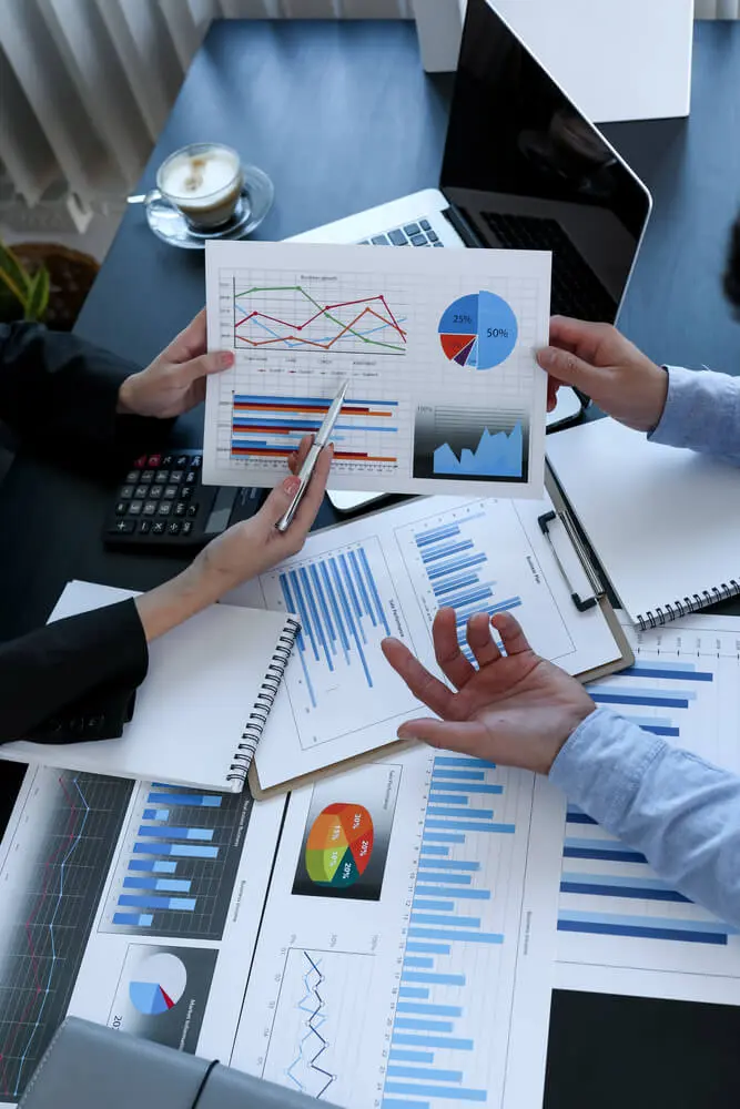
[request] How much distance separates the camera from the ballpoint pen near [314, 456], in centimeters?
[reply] 128.2 centimeters
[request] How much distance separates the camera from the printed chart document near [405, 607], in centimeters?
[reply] 131.7 centimeters
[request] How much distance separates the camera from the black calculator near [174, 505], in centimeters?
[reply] 137.6 centimeters
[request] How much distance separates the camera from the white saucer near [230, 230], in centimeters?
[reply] 154.4 centimeters
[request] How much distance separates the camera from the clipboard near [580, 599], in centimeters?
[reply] 129.4 centimeters
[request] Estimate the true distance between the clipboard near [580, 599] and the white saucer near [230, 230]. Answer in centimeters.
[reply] 51.3 centimeters
